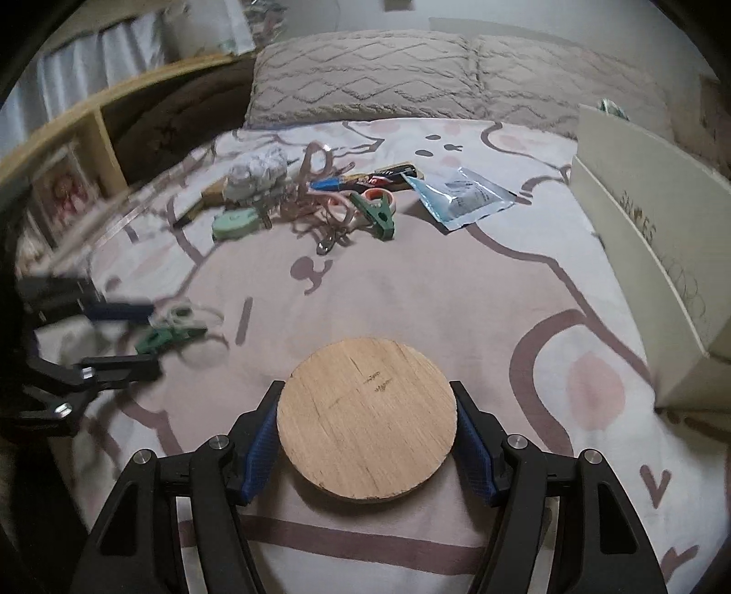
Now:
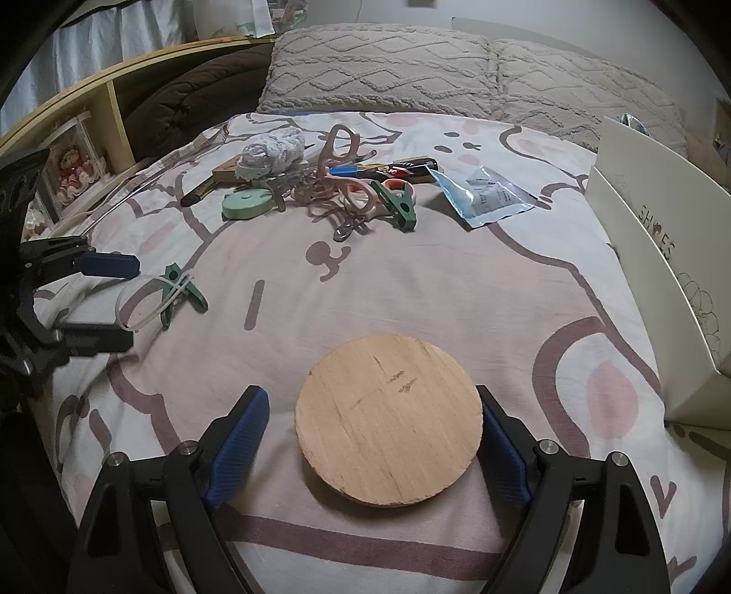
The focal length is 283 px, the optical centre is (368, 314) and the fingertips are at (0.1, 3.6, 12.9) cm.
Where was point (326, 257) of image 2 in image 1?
[310, 272]
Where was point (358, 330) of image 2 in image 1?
[339, 338]
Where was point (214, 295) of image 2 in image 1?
[208, 315]
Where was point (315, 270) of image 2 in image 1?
[299, 285]
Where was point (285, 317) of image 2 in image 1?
[272, 331]
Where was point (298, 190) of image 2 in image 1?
[283, 207]
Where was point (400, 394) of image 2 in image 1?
[376, 393]
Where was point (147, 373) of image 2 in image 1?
[153, 393]
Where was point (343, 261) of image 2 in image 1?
[325, 274]
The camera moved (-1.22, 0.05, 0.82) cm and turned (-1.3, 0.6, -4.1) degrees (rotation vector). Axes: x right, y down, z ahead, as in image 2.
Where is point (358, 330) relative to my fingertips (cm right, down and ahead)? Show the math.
Match in image 1: (339, 338)
Lens distortion: small
Corrected for the turn = (339, 338) rotated by (1.3, -0.6, 4.1) degrees = (335, 329)
Parallax in x = 335 - 358 = -23 px
Pixels from centre = 335 - 368 = -33 px
Depth = (focal length * move right - pixels from centre * move ahead) / parallax = (283 * (-1.22) - (-33) * 0.82) / (-23) = (-345.26 - (-27.06)) / (-23) = -318.2 / (-23) = 13.8 cm
Right of the camera = (x - centre x) * depth / focal length = (358 - 368) * 13.8 / 283 = -0.5 cm
Down from the camera = (y - centre y) * depth / focal length = (330 - 314) * 13.8 / 283 = 0.8 cm
Offset = (right, down, depth) - fingertips = (-0.5, 0.8, 13.8) - (0.1, 3.6, 12.9) = (-0.6, -2.8, 0.9) cm
Between the fingers? no
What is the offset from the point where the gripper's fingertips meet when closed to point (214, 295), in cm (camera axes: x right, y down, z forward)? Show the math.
Match in image 1: (208, 315)
Lens distortion: too large to triangulate
Estimated depth ≈ 15.6 cm
Right of the camera ≈ -9.5 cm
Down from the camera ≈ -1.2 cm
Offset = (right, down, depth) - fingertips = (-9.5, -1.2, 15.6) - (0.1, 3.6, 12.9) = (-9.6, -4.8, 2.7) cm
Between the fingers? no
